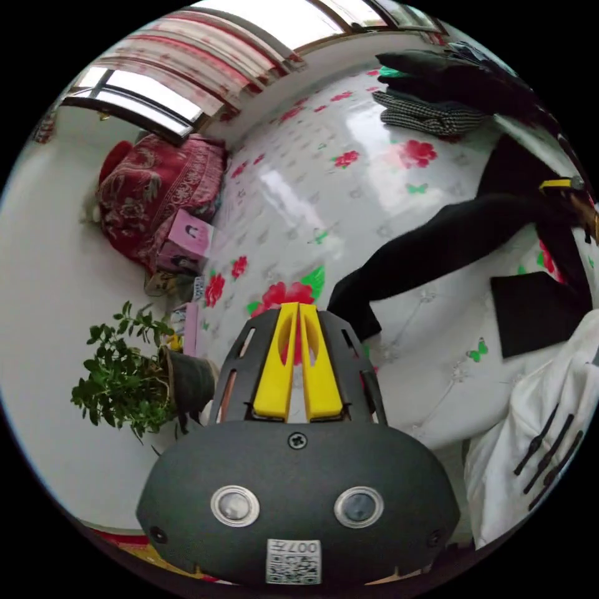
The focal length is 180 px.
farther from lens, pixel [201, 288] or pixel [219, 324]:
pixel [201, 288]
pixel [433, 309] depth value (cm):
27.3
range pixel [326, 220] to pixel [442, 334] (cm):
39.5
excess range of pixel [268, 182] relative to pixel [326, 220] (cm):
23.3
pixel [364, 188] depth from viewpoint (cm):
40.1
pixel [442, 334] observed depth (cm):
25.4
